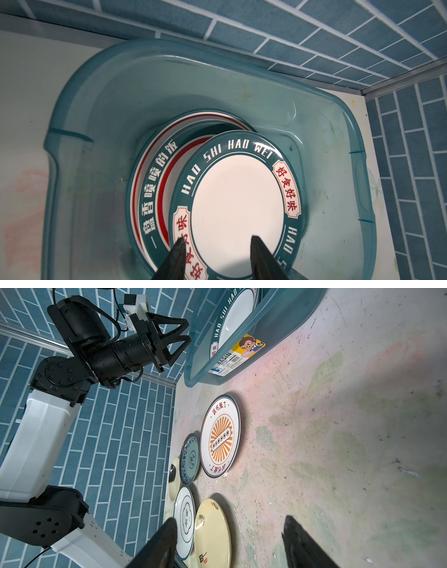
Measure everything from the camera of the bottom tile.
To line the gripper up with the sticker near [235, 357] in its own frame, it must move 7 centimeters up.
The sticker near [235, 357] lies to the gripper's right.
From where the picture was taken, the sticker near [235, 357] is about 29 centimeters away.
